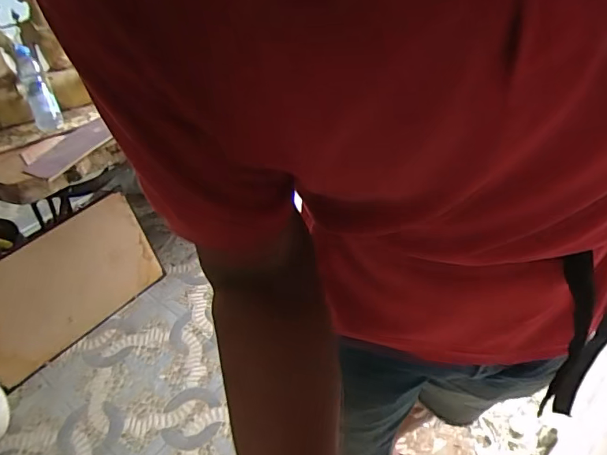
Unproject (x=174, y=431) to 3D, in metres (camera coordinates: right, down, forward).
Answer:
(-0.349, 0.553, 1.254)

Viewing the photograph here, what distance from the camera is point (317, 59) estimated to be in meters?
0.21

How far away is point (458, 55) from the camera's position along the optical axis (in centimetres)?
19.6

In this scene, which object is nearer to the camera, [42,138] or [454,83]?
[454,83]

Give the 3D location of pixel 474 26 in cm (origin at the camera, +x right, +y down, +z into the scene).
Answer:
(6.9, -8.1, 18.7)

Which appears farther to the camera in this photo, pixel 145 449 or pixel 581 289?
pixel 145 449

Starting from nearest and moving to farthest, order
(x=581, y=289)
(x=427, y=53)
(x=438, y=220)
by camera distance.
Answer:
(x=427, y=53) → (x=438, y=220) → (x=581, y=289)

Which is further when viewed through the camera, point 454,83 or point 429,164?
point 429,164

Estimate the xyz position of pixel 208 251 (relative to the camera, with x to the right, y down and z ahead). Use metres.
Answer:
(-0.074, 0.019, 0.363)

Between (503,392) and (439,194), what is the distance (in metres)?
0.40

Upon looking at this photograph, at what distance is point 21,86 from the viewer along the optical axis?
124.4 cm

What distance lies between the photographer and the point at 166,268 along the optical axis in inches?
64.70

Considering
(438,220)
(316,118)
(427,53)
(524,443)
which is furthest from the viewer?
(524,443)

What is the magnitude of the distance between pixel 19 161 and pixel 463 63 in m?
1.25

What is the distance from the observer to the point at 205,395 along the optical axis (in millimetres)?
1327

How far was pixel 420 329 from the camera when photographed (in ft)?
1.45

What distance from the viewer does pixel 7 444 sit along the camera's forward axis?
1.26m

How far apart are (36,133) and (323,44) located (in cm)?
132.1

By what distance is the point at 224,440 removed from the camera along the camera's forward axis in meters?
1.22

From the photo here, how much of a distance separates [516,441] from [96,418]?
1.13 metres

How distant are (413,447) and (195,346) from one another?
2.282 feet

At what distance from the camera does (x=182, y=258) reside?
5.509 ft

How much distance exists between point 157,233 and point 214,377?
0.60 m
